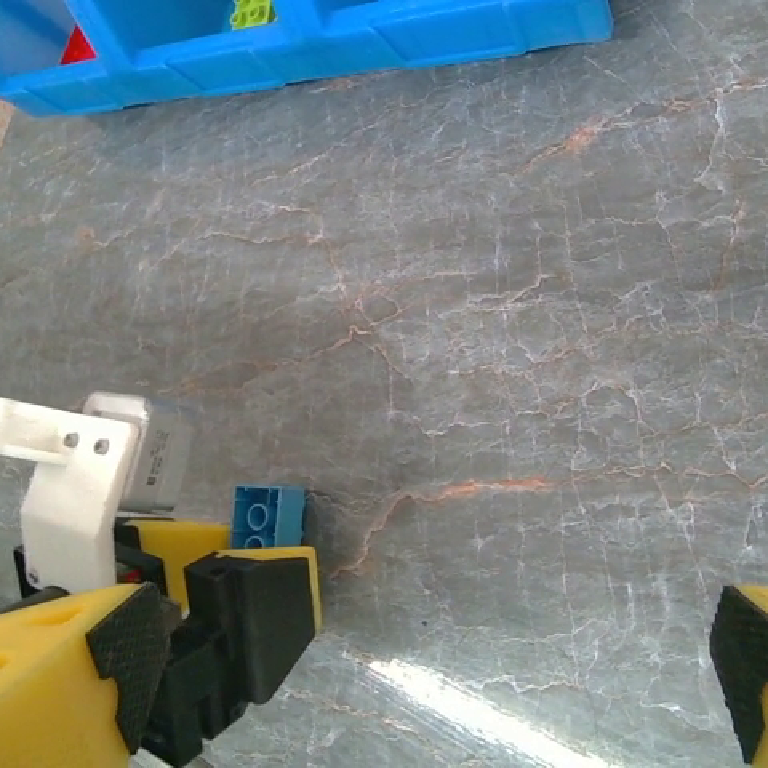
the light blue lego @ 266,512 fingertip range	24.0cm
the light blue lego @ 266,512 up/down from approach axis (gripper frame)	down: 12.6cm
